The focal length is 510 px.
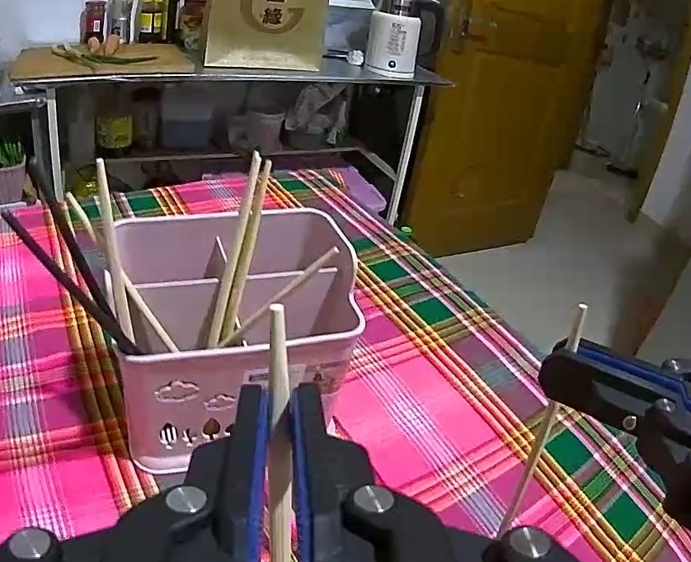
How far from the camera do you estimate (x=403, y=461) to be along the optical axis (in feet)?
1.17

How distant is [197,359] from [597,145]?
3936 mm

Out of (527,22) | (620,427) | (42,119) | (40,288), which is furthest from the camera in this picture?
(527,22)

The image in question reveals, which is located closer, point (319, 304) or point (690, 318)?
point (319, 304)

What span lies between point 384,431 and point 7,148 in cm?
108.7

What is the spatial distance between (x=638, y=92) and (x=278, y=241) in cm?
414.8

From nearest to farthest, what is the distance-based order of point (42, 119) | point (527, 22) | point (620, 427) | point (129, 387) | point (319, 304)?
point (620, 427)
point (129, 387)
point (319, 304)
point (42, 119)
point (527, 22)

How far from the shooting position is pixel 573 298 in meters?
1.95

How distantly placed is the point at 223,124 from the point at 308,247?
1315 millimetres

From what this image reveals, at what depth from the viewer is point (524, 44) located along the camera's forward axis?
5.182ft

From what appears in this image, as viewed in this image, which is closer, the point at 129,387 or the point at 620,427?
the point at 620,427

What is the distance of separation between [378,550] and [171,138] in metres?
1.55

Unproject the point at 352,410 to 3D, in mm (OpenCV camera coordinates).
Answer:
(7, 101, 388)

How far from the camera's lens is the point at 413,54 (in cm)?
130.0

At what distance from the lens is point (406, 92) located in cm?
146.7

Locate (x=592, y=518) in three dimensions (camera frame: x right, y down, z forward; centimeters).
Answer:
(20.0, 18.4, 33.5)

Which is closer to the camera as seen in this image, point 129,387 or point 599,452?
point 129,387

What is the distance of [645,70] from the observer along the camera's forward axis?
3282mm

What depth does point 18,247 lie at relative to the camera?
0.46 meters

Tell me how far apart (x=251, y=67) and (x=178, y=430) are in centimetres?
107.1

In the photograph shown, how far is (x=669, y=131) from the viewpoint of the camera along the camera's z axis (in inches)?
98.27

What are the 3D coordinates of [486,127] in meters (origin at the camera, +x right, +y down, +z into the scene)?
(0.514, -0.536, 1.704)

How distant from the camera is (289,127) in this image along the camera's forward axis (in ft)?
5.27
